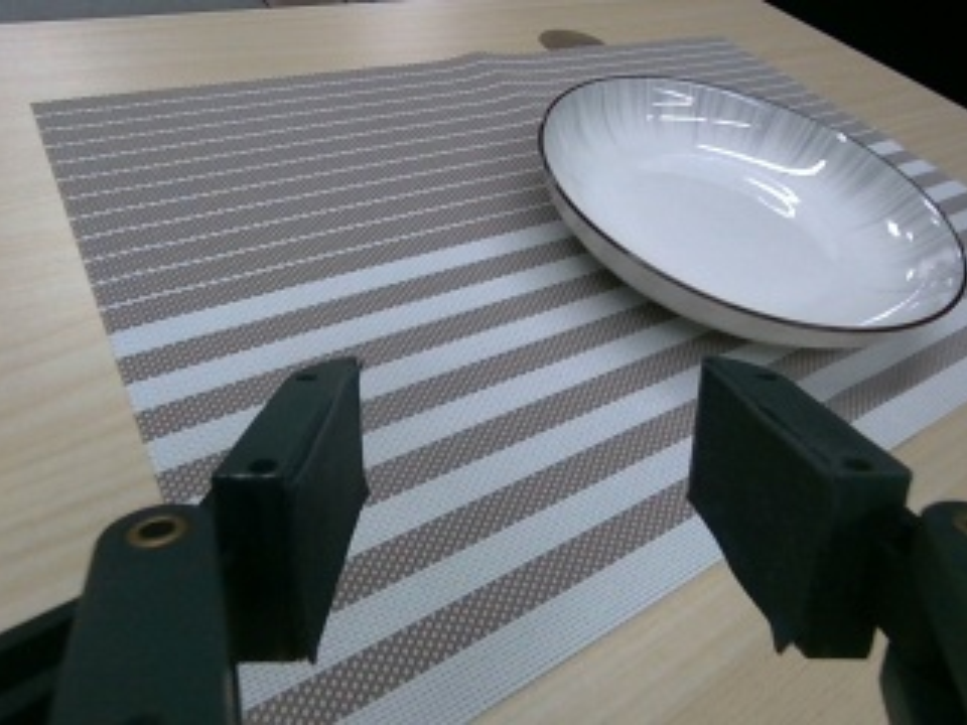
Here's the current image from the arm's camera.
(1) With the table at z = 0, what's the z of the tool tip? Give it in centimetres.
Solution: 8 centimetres
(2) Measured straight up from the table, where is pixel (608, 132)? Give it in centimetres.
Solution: 2 centimetres
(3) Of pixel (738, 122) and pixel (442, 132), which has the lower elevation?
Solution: Pixel (442, 132)
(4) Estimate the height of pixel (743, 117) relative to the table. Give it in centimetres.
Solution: 3 centimetres
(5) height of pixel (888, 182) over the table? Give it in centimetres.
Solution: 3 centimetres
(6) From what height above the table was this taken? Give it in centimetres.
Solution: 17 centimetres
